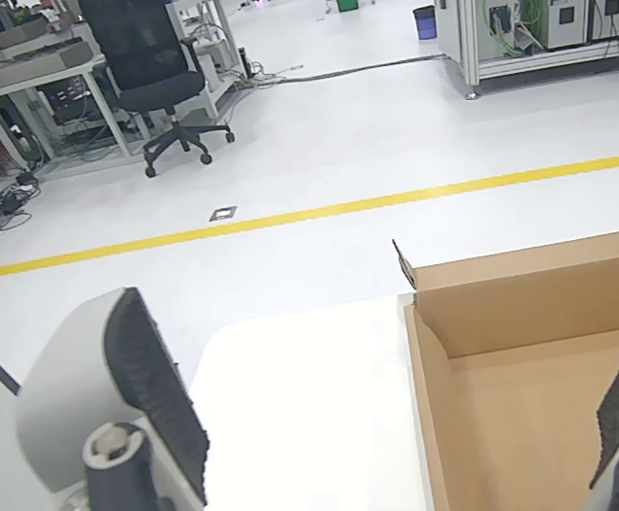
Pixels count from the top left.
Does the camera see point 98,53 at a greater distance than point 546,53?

yes

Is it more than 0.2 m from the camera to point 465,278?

yes

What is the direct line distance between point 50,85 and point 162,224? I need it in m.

Close to 2.16 m.

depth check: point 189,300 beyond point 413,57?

no

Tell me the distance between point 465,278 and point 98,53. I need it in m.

About 3.68 m, straight-line.

